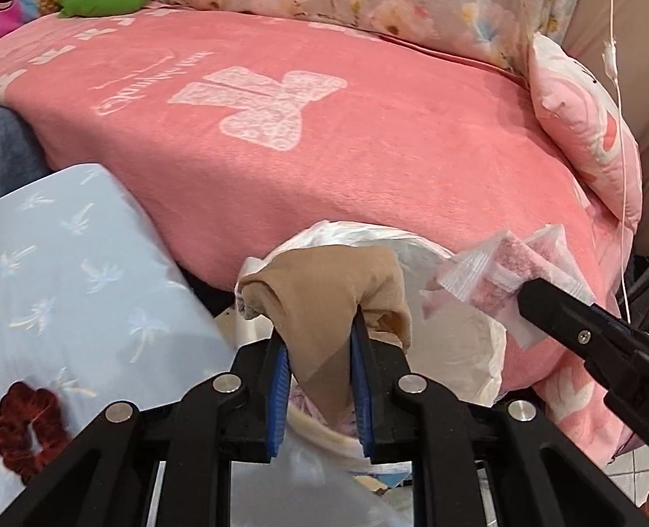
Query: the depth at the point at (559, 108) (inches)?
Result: about 18.7 inches
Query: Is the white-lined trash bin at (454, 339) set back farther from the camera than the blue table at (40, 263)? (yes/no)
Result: yes
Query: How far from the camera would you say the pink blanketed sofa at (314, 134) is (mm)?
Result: about 452 millimetres
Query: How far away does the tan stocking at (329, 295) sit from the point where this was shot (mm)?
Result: about 107 millimetres
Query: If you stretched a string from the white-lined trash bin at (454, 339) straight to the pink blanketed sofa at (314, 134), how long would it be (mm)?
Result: about 312 millimetres
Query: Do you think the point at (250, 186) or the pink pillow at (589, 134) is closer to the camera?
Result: the point at (250, 186)
